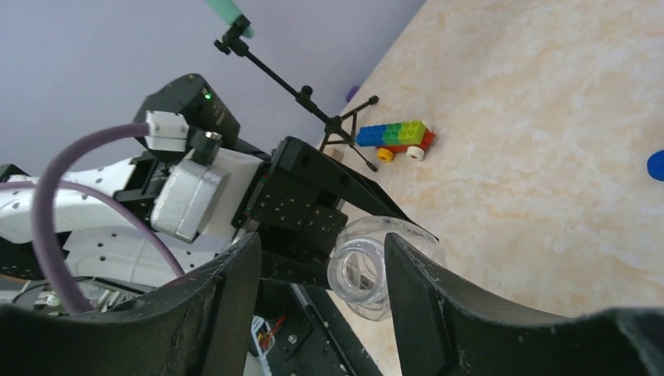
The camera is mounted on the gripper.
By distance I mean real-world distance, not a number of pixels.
The distance from point (442, 319) to point (322, 298) is 507 mm.
Relative to the camera, point (19, 90) sits at a depth of 569 mm.
The estimated depth of point (26, 63) from the camera is 560 mm.
Measured from the camera, point (68, 121) is 614 mm away.
